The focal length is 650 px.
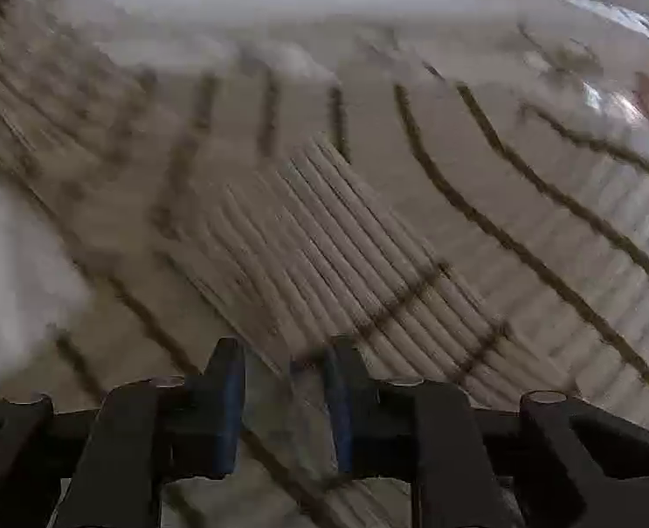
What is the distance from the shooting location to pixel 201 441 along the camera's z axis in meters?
0.087

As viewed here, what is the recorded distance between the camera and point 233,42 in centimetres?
28.6

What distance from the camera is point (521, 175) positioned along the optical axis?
24.1cm

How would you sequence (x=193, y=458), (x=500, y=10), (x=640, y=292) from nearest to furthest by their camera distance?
(x=193, y=458) < (x=640, y=292) < (x=500, y=10)

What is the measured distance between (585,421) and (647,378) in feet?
0.450

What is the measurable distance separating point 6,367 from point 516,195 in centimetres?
18.8

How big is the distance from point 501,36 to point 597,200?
0.117m

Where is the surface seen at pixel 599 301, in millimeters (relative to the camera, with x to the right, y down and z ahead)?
(95, 14, 211)

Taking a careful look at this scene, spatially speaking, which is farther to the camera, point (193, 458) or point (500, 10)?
point (500, 10)

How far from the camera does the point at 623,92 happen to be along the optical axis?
0.289 meters

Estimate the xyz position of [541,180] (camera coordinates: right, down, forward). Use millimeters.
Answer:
(84, -31, 240)

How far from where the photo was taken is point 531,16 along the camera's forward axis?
1.057 ft

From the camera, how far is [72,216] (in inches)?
8.49

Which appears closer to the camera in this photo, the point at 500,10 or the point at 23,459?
the point at 23,459

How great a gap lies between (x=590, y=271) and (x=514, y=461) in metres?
0.151

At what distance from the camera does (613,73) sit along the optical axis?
0.297m

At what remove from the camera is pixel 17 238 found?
8.45 inches

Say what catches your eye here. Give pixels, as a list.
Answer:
- garment (370, 204)
